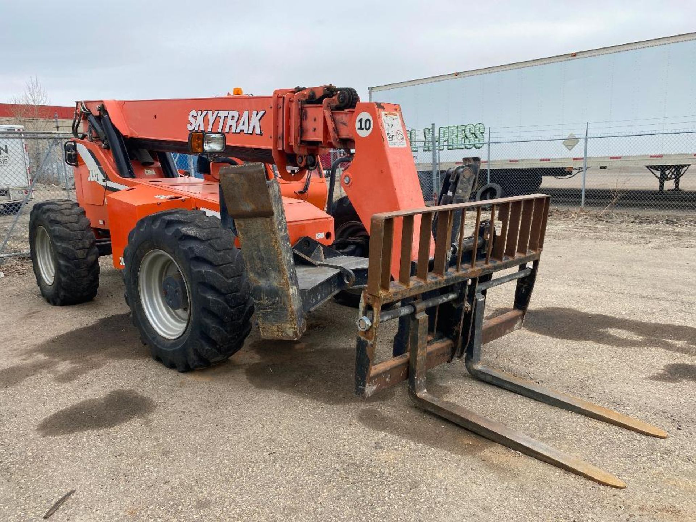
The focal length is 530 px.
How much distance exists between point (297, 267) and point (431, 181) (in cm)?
1326

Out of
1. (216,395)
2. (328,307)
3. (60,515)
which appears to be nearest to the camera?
(60,515)

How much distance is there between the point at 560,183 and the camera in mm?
25125

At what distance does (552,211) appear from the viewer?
13.8m

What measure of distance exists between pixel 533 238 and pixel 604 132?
11.9m

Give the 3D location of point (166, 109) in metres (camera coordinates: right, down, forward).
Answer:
(-1.82, -1.52, 5.31)

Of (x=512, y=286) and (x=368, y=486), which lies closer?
(x=368, y=486)

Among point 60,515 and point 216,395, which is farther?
point 216,395

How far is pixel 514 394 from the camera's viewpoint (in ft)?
12.2

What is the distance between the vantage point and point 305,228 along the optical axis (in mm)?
4457

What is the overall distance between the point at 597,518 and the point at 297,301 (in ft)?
6.29

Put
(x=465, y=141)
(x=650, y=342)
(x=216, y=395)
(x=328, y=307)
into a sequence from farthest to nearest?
1. (x=465, y=141)
2. (x=328, y=307)
3. (x=650, y=342)
4. (x=216, y=395)

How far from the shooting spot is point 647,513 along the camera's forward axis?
2484 millimetres

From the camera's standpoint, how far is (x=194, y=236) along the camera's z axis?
3.62 meters

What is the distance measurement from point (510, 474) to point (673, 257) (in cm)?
675

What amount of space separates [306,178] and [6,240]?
5406 millimetres

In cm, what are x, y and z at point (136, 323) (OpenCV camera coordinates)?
(-171, 51, 429)

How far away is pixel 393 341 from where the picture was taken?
475 cm

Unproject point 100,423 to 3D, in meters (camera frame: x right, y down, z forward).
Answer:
(-1.58, 1.04, 3.39)

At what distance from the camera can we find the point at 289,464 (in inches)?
115

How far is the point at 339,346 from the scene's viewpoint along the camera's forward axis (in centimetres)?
461

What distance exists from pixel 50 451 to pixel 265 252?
1.70 meters

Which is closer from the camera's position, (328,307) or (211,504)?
(211,504)
